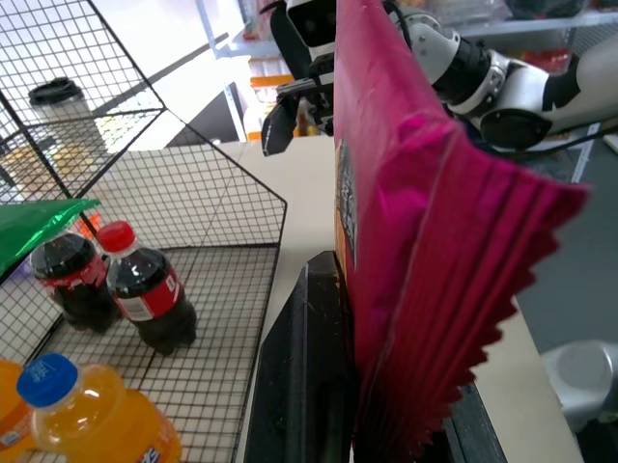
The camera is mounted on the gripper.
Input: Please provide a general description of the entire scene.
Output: A dark gripper holds a pink packet with a serrated edge above a pale work surface. To the left, a black wire mesh basket contains several bottled drinks. A white and black robot arm and shelves of goods are visible in the background.
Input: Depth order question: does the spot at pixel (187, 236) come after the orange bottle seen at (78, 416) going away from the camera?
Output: yes
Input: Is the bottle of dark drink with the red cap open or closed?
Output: Closed.
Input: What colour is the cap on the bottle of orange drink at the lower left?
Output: Blue.
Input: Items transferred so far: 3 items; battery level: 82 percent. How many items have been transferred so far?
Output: So far, 3 items have been transferred.
